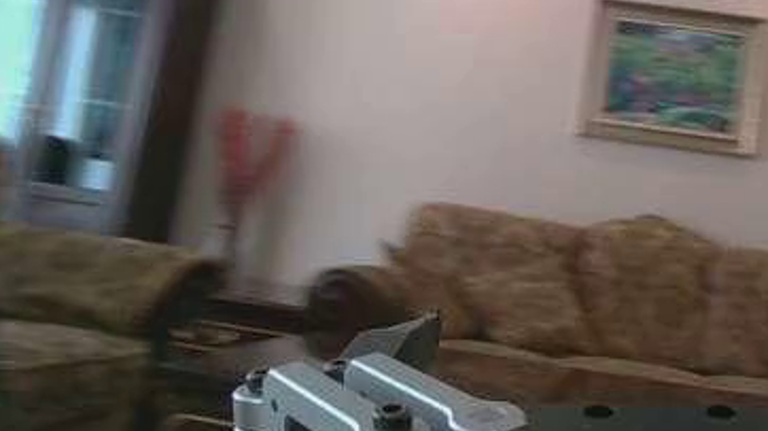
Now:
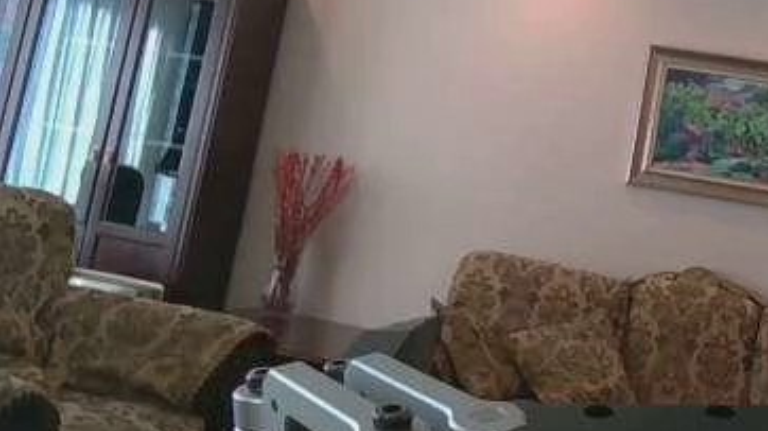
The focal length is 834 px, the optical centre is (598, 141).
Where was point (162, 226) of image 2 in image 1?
[99, 184]
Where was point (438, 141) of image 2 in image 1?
[386, 97]
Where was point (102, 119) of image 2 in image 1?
[37, 78]
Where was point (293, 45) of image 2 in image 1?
[235, 5]
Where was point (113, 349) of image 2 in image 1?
[50, 276]
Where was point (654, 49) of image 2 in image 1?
[602, 2]
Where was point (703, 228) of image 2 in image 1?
[654, 176]
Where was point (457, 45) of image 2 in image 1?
[404, 2]
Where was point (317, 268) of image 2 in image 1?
[262, 229]
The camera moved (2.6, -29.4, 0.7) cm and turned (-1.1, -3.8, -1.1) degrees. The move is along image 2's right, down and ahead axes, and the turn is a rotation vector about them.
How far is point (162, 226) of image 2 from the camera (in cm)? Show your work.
Same point in image 1: (99, 184)
Lens distortion: small
Without the rotation = (99, 184) rotated by (1.1, 3.8, 1.1) degrees = (171, 158)
Parallax in y = 158 - 226 = -68 px
Pixels from centre = 158 - 141 = 17 px
Depth = (focal length * move down - pixels from centre * move ahead) / parallax = (834 * (-29.4) - 17 * 0.7) / (-68) = (-24519.6 - 11.9) / (-68) = -24531.5 / (-68) = 360.8 cm
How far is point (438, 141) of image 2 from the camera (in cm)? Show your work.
Same point in image 1: (386, 97)
Lens distortion: small
Without the rotation = (386, 97) rotated by (1.1, 3.8, 1.1) degrees = (445, 78)
Parallax in y = 78 - 141 = -63 px
Pixels from centre = 78 - 141 = -63 px
Depth = (focal length * move down - pixels from centre * move ahead) / parallax = (834 * (-29.4) - (-63) * 0.7) / (-63) = (-24519.6 - (-44.1)) / (-63) = -24475.5 / (-63) = 388.5 cm
